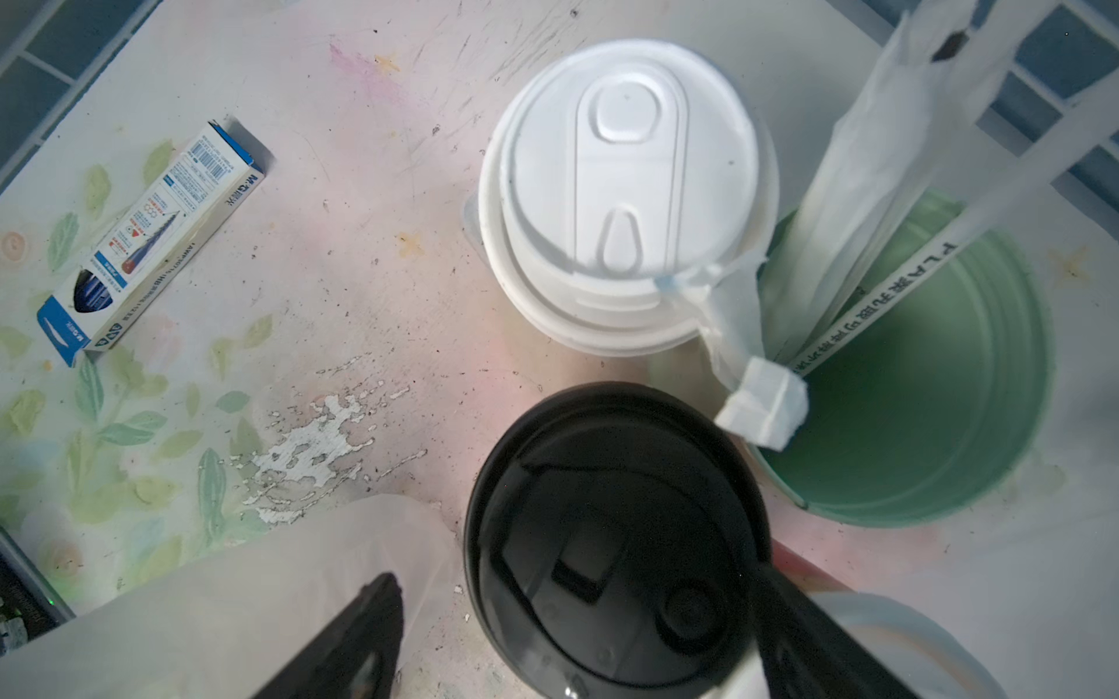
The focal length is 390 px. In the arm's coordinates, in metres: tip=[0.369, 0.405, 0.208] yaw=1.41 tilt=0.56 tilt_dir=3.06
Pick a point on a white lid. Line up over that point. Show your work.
White lid: pixel (627, 137)
Going straight down, the gripper lands at: (580, 463)
Offset right in the picture: about 0.016 m
Offset up in the picture: about 0.110 m
Picture right, in the arm's axes = (cos(yaw), sin(yaw)) = (cos(1.41), sin(1.41)) = (0.160, 0.987)
Picture up, in the arm's axes = (-sin(yaw), cos(yaw)) = (-0.987, 0.160)
Move = offset right * picture right + offset up * picture up = 0.016 * (0.160, 0.987) + 0.110 * (-0.987, 0.160) = (-0.106, 0.033) m
Target = tip + move = (0.369, 0.405) + (-0.106, 0.033) = (0.263, 0.438) m
Distance to move = sqrt((-0.106)^2 + 0.033^2) = 0.111 m
Lined up before the move (within 0.02 m)? 0.111 >= 0.02, so no
